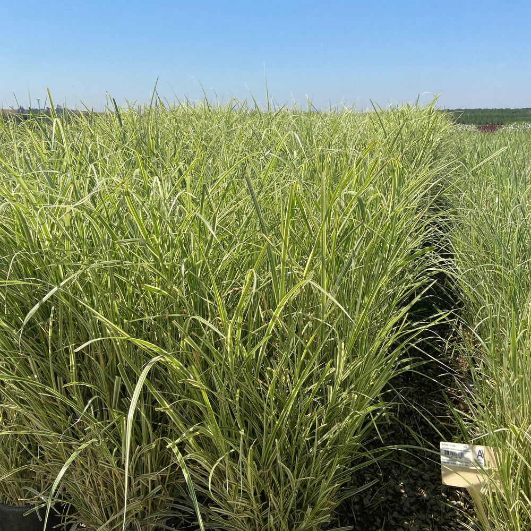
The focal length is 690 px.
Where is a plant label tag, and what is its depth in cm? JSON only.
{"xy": [469, 466], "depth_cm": 123.9}
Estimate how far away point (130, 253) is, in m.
1.172
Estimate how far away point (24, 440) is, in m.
1.281
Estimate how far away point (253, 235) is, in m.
1.257
